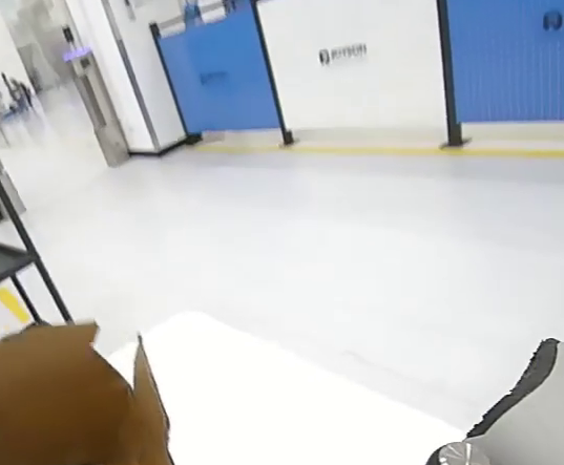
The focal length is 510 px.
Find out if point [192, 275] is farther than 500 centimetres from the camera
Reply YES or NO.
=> NO
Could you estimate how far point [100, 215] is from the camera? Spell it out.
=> three hundred sixty-eight centimetres
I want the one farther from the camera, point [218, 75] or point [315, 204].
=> point [218, 75]
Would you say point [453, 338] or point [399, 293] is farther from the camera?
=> point [399, 293]
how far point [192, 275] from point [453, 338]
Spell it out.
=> one hundred thirty-two centimetres
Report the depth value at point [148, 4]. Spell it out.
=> four hundred twenty-one centimetres
